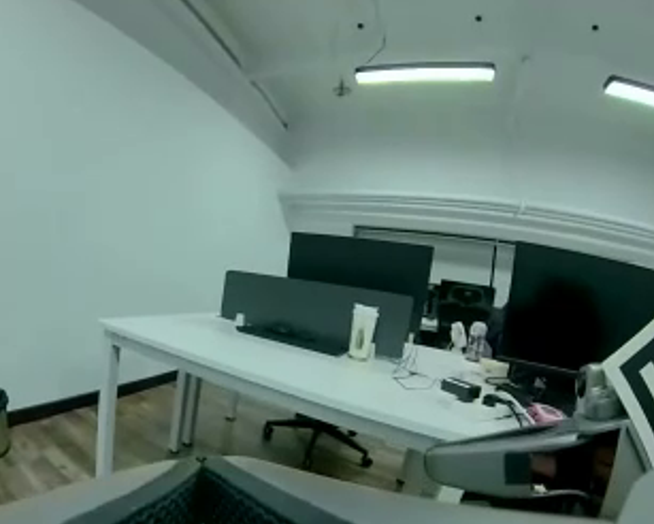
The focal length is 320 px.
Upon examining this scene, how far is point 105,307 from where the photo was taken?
1.605 meters

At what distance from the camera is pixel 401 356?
4.115 feet

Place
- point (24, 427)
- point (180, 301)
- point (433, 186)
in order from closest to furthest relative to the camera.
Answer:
1. point (24, 427)
2. point (180, 301)
3. point (433, 186)

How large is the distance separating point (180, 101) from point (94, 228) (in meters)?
1.294

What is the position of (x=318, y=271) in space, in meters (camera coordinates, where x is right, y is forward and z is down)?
(-0.037, 1.493, 0.042)

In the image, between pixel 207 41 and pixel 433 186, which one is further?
pixel 433 186

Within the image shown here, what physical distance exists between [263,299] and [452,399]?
85.0cm

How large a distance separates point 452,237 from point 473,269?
0.454 meters

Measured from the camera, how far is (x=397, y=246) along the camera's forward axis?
1.422 metres

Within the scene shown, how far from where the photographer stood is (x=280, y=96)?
3995 mm

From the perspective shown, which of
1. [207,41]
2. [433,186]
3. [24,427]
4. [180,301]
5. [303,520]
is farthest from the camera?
[433,186]

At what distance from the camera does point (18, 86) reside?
39.53 inches

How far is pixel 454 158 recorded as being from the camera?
3867mm

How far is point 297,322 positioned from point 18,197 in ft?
4.850

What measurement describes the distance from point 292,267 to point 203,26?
2504mm

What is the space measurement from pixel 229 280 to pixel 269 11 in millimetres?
2738

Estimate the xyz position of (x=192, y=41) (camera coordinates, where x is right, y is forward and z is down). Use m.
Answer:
(-0.966, 2.342, -1.923)

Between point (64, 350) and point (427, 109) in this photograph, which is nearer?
point (64, 350)

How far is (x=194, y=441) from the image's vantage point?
4.977 feet

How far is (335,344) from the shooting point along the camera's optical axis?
1.310 meters

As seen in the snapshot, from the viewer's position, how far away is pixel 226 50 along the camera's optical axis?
2.831 metres

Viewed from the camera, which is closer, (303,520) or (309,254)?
(303,520)

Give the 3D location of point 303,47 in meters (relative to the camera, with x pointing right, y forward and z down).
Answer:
(-0.098, 3.186, -2.227)
